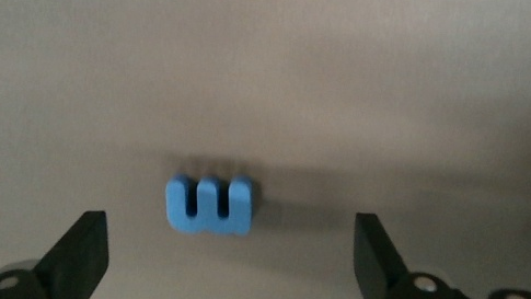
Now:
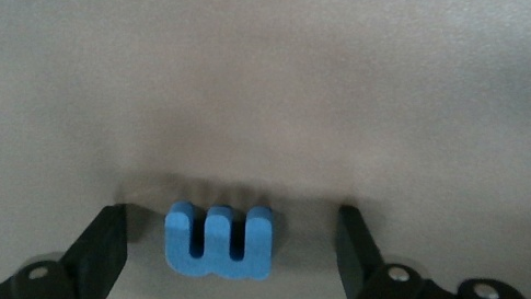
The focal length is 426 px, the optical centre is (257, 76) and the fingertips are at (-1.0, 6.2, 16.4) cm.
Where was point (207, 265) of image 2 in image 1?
[201, 224]
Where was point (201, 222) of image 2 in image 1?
[195, 191]
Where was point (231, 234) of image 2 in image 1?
[220, 199]
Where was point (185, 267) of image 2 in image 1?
[183, 226]
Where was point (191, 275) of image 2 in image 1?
[188, 231]
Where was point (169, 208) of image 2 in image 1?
[169, 180]
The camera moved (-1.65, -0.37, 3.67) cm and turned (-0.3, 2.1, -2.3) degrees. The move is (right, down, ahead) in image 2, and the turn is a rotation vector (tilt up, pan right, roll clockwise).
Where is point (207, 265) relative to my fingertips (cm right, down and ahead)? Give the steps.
Same point in image 1: (201, 224)
Lens distortion: small
With the camera's turn undone = (201, 224) rotated by (0.3, -2.1, 2.3) degrees = (179, 220)
Shift in y = 220 - 265 = -45 px
Pixels from centre = 220 - 76 = 144 px
Depth = (focal length * move down - pixels from centre * move ahead) / shift = (426 * (-0.37) - 144 * 3.67) / (-45) = (-157.62 - 528.48) / (-45) = -686.1 / (-45) = 15.2 cm
Right of the camera = (x - centre x) * depth / focal length = (207 - 257) * 15.2 / 426 = -1.8 cm
Down from the camera = (y - centre y) * depth / focal length = (265 - 76) * 15.2 / 426 = 6.7 cm
Offset = (right, down, depth) - fingertips = (-1.8, 6.7, 15.2) - (-1.0, 6.2, 16.4) = (-0.8, 0.5, -1.2) cm
Is that point where the fingertips would close? yes
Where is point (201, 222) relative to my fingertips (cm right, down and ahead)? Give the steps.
Same point in image 1: (195, 191)
Lens distortion: small
With the camera's turn undone = (195, 191) rotated by (0.3, -2.1, 2.3) degrees = (175, 186)
Shift in y = 186 - 222 = -36 px
Pixels from centre = 186 - 76 = 110 px
Depth = (focal length * move down - pixels from centre * move ahead) / shift = (426 * (-0.37) - 110 * 3.67) / (-36) = (-157.62 - 403.7) / (-36) = -561.32 / (-36) = 15.6 cm
Right of the camera = (x - centre x) * depth / focal length = (201 - 257) * 15.6 / 426 = -2.1 cm
Down from the camera = (y - centre y) * depth / focal length = (222 - 76) * 15.6 / 426 = 5.3 cm
Offset = (right, down, depth) - fingertips = (-2.1, 5.3, 15.6) - (-1.0, 6.2, 16.4) = (-1.1, -0.9, -0.8) cm
Is that point where the fingertips would close? yes
